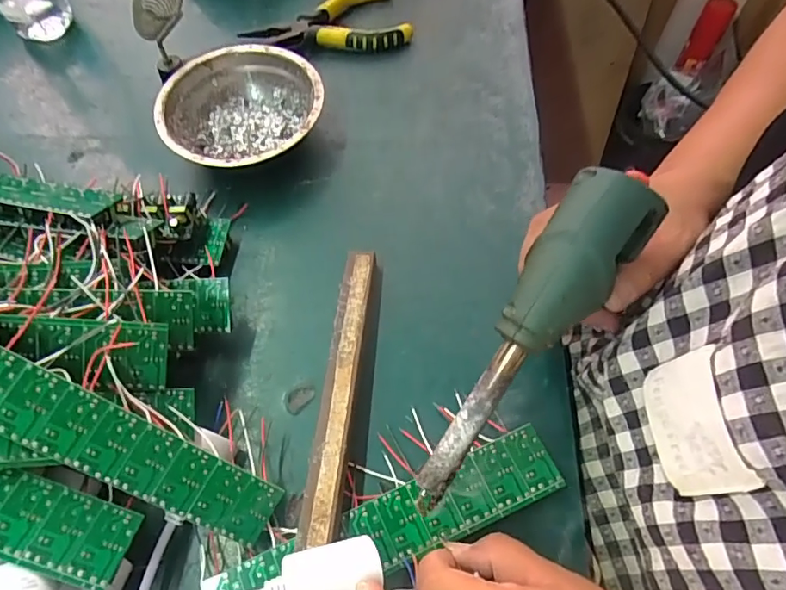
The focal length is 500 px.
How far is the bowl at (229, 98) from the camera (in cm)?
39.8
